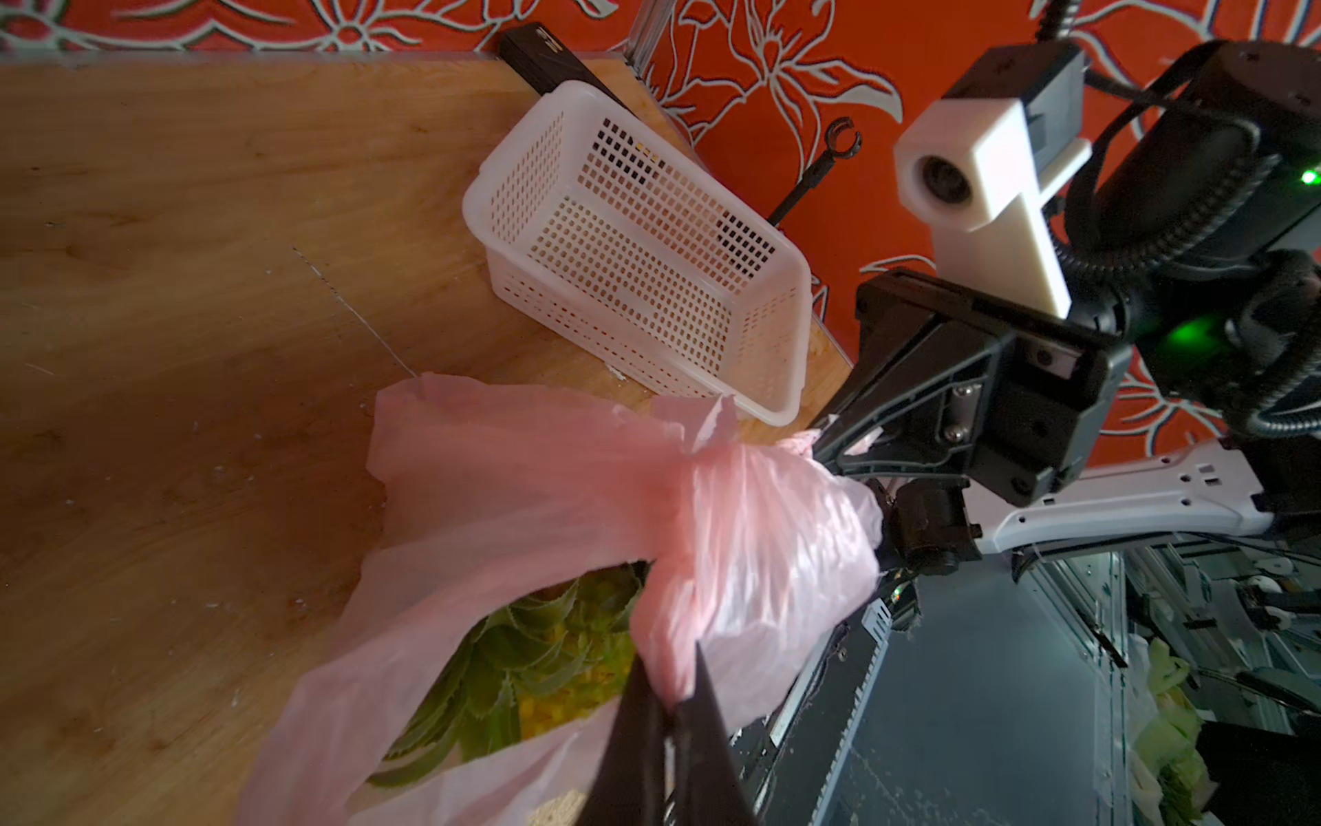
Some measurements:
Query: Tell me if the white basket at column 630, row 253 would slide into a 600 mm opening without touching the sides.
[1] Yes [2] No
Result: [1]
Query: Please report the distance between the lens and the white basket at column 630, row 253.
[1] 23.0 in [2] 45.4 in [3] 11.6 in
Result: [1]
